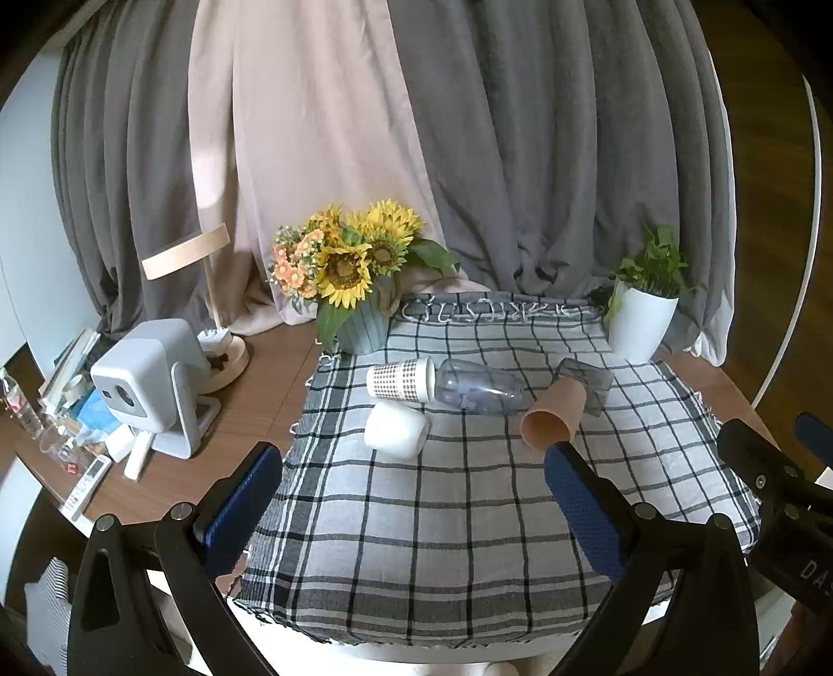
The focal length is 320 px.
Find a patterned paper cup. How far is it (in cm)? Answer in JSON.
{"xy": [400, 381], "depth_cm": 45.5}
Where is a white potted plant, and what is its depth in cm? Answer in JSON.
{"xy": [649, 282], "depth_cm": 46.1}
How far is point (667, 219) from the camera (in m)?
0.447
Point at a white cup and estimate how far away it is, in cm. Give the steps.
Pixel: (394, 428)
Edges: (367, 419), (425, 440)
Size in pixels = sqrt((425 - 367)**2 + (440 - 419)**2) = 62 px
Actual size ~ 7.4 cm
Distance = focal length * actual size / size in pixels = 320 * 7.4 / 62 = 38.2 cm
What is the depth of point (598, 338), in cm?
60.3
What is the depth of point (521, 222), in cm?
57.4
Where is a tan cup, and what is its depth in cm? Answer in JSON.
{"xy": [562, 416], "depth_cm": 34.9}
